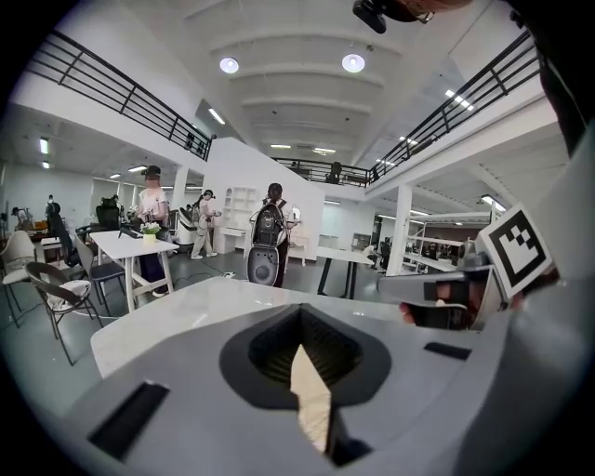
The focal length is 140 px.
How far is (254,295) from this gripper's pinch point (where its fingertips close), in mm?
527

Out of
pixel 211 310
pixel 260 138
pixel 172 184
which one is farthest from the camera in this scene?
pixel 260 138

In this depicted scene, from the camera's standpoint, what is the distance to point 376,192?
4.153 m

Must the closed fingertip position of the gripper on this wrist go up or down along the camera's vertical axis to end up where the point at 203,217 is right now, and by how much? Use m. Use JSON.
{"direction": "up", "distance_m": 0.497}

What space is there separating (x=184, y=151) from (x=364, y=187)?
6218 millimetres

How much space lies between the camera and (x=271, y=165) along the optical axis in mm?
3696

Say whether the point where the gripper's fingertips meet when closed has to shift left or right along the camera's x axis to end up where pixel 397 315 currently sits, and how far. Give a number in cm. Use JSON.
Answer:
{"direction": "right", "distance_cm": 41.2}

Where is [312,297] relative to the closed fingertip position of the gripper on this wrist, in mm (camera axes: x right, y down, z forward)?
(59, 225, 499)

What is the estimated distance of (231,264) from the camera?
9.222 feet

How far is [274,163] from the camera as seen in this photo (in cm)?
369.3

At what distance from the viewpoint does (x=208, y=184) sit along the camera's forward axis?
3776 millimetres

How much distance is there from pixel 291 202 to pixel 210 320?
3648 mm

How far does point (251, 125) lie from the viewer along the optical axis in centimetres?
573.5

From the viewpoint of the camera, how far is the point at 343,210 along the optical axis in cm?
600.8

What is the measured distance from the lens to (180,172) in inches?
117.49

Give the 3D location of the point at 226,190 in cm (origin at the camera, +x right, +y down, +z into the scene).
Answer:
(-211.6, -136.6, 375.6)

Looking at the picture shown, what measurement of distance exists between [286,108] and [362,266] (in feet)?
22.613

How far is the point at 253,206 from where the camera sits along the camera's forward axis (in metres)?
3.726

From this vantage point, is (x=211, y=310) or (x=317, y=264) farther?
(x=317, y=264)

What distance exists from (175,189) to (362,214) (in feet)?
22.674

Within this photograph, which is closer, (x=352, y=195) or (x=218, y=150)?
(x=218, y=150)

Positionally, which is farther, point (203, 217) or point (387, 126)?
point (387, 126)

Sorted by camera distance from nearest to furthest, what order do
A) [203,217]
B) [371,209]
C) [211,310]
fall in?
[211,310] → [203,217] → [371,209]

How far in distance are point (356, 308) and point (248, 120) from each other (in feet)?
26.439

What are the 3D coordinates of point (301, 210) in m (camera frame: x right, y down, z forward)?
(0.094, -0.712, 3.807)

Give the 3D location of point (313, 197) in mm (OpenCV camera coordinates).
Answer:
(430, -1080, 3793)

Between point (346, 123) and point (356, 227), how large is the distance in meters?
4.812
